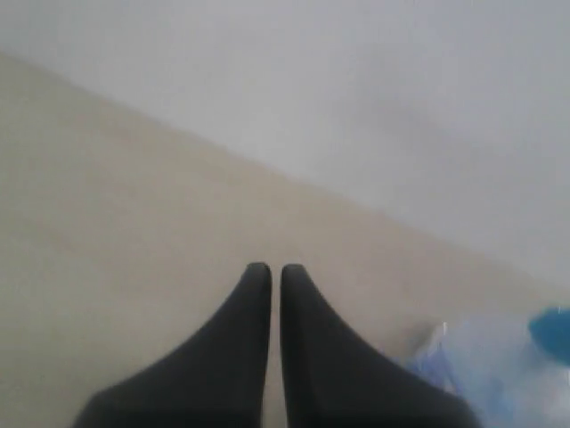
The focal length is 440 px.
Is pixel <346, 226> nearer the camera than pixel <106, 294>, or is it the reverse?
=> Pixel <106, 294>
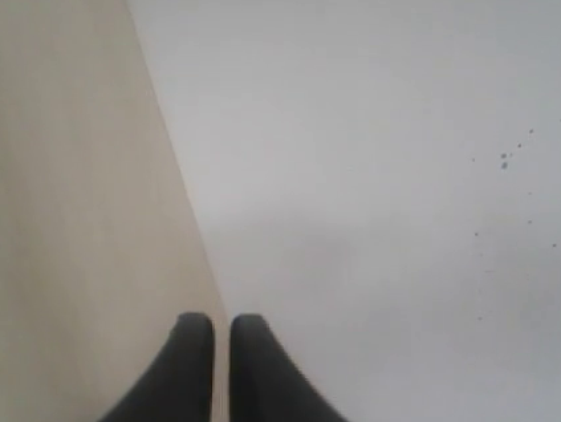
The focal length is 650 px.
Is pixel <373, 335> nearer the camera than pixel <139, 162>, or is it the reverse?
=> Pixel <139, 162>
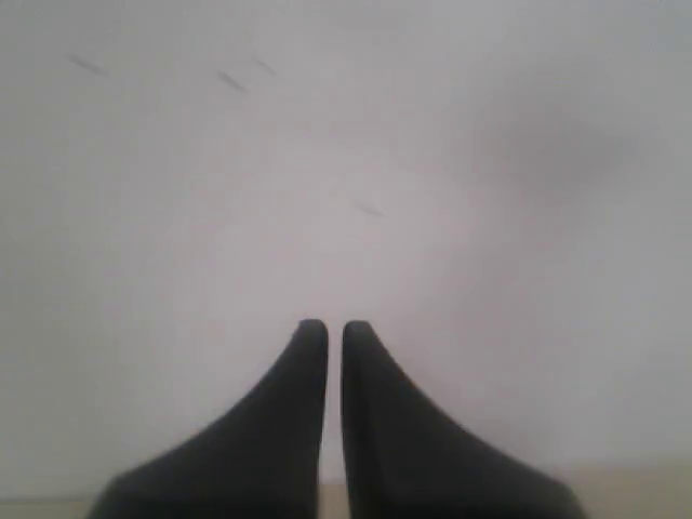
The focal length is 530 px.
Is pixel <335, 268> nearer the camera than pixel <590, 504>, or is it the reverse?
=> Pixel <335, 268>
